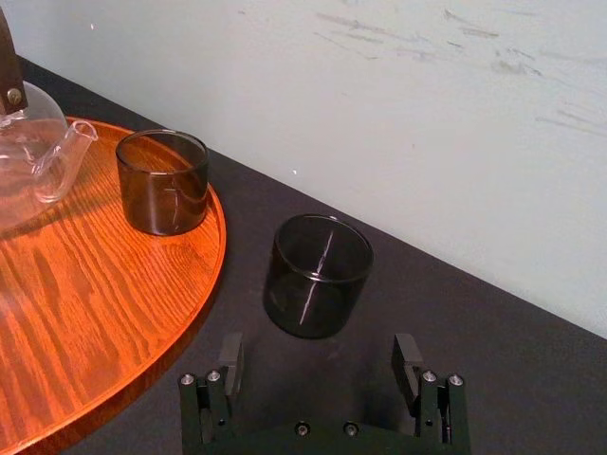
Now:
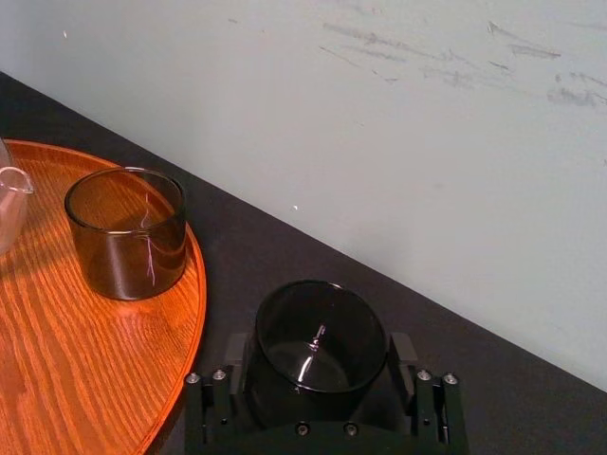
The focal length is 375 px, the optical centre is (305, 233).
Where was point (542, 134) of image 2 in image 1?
[489, 98]
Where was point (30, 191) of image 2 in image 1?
[96, 138]
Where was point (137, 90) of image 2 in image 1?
[156, 73]
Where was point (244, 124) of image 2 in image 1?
[251, 100]
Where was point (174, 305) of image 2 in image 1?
[199, 240]
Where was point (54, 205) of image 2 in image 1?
[94, 167]
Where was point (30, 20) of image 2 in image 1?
[60, 13]
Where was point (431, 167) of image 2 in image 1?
[405, 129]
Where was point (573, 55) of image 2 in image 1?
[507, 35]
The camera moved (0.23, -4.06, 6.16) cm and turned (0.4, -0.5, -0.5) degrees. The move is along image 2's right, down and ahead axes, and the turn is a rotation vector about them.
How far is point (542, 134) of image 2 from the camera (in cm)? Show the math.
In image 1: (489, 98)
Lens distortion: small
With the camera's turn undone = (489, 98) rotated by (-0.4, 0.5, 0.5) degrees = (494, 102)
Shift in x = 494 - 542 = -48 px
Pixels from centre = 494 - 305 = 189 px
Depth = (focal length · move right - pixels from centre · move ahead) / shift = (375 · 0.23 - 189 · 6.16) / (-48) = (86.25 - 1164.24) / (-48) = -1077.99 / (-48) = 22.5 cm
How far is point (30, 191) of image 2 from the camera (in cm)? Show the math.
In image 1: (96, 138)
Lens distortion: small
With the camera's turn undone = (96, 138) rotated by (-0.4, 0.5, 0.5) degrees = (101, 139)
Shift in x = 101 - 30 = 71 px
Pixels from centre = 101 - 305 = -204 px
Depth = (focal length · move right - pixels from centre · move ahead) / shift = (375 · 0.23 - (-204) · 6.16) / 71 = (86.25 - (-1256.64)) / 71 = 1342.89 / 71 = 18.9 cm
